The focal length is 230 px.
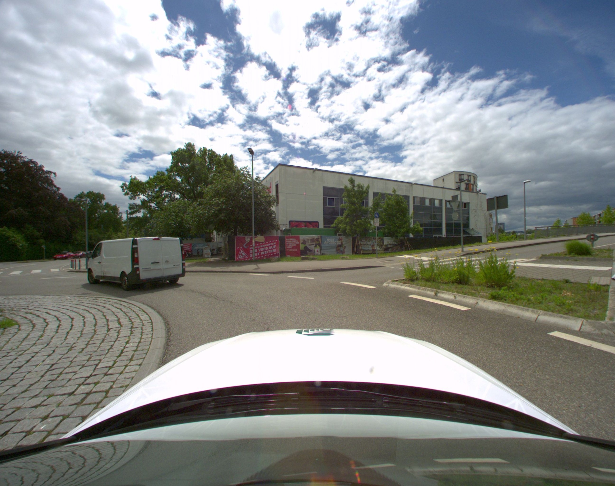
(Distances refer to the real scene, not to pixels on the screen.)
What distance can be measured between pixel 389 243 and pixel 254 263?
1554 cm

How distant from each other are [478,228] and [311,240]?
3881 centimetres

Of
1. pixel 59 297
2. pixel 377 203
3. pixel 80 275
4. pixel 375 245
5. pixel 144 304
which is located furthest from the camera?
pixel 375 245

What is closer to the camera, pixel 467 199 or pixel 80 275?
pixel 80 275

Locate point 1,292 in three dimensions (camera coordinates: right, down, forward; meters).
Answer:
(-12.24, 1.96, 9.06)

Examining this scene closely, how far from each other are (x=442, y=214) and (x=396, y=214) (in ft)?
59.1

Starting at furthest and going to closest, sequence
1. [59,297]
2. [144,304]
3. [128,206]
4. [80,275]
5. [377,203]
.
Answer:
[128,206]
[377,203]
[80,275]
[59,297]
[144,304]

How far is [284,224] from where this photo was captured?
26155mm

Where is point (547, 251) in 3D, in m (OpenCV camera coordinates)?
(14.42, 0.62, 14.07)

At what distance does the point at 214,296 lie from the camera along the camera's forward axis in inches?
275

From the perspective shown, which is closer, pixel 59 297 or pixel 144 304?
pixel 144 304

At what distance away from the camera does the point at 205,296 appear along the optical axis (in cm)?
707

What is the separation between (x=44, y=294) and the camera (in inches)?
323

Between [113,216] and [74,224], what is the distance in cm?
2115

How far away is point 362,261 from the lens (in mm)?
14700

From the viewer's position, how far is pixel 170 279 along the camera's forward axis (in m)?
8.60

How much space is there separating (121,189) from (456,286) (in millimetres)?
39218

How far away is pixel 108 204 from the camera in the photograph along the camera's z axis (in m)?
77.6

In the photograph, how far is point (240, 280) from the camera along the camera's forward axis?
9.97 metres

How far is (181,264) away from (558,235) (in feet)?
122

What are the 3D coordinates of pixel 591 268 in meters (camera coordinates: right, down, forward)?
(10.29, 0.95, 8.46)

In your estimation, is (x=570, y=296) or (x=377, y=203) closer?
(x=570, y=296)

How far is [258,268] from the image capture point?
13.4m
